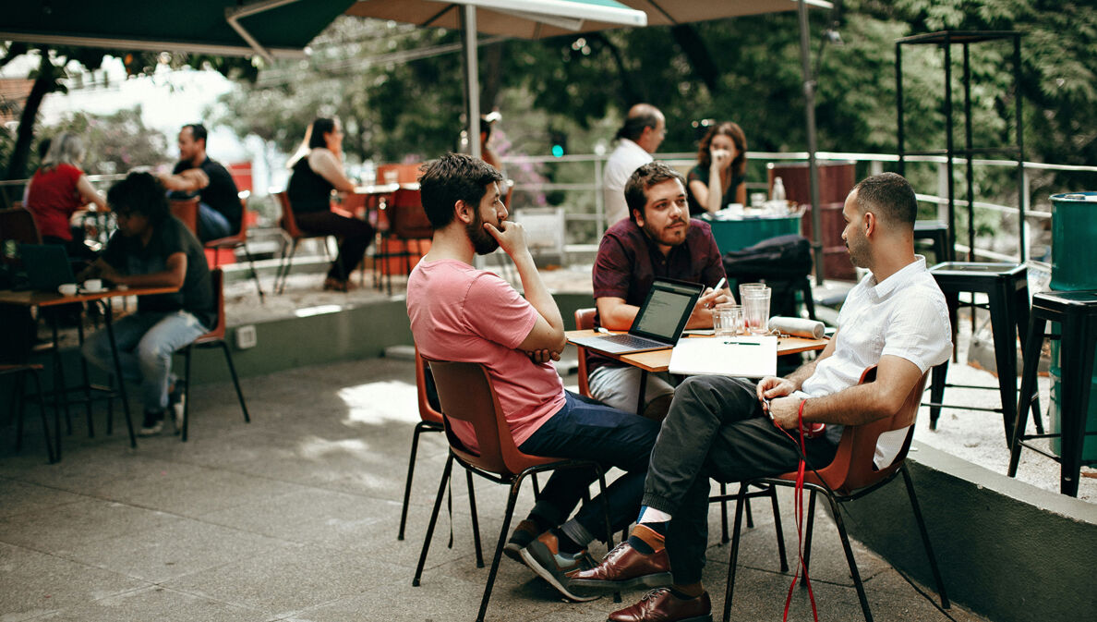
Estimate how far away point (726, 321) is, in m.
3.61
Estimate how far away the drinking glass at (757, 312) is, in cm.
358.6
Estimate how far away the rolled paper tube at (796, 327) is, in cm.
356.8
